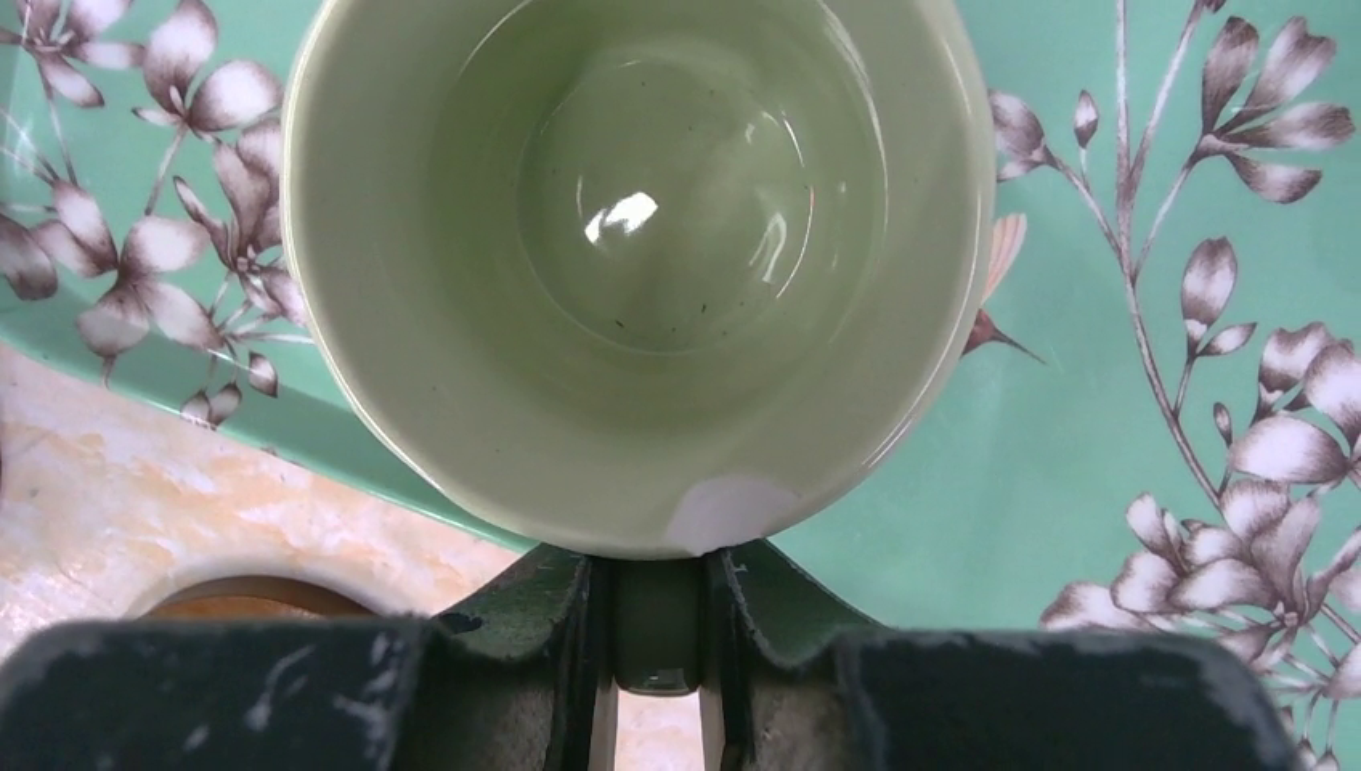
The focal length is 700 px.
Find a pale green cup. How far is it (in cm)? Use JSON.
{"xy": [639, 199], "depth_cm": 14.8}
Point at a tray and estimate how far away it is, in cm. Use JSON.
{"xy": [1113, 490], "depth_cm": 18.5}
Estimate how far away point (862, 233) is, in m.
0.115
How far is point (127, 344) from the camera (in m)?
0.176
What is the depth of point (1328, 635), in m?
0.195
